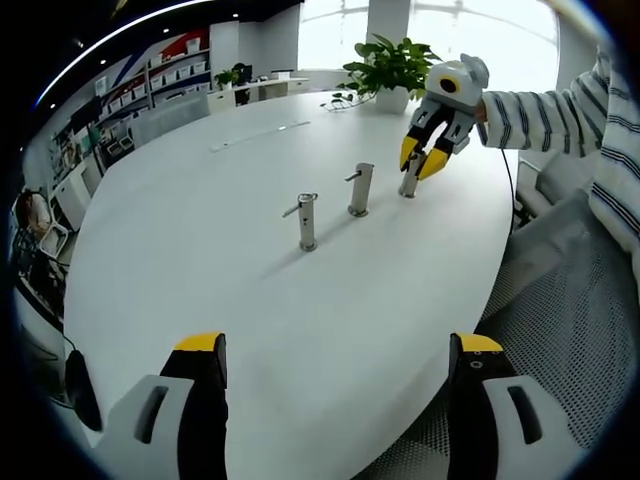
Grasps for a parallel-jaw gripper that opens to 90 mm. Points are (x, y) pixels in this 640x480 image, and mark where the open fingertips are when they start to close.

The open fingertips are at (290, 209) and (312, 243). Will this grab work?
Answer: Yes

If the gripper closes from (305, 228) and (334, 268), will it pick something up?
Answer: No

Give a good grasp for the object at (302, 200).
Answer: [[289, 217], [324, 231]]

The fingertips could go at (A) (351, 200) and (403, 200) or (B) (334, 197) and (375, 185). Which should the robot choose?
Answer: B

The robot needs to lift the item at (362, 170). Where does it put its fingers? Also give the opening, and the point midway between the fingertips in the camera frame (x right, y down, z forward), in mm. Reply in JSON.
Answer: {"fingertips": [[337, 188], [383, 193]], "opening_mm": 55, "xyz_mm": [31, -63, 240]}

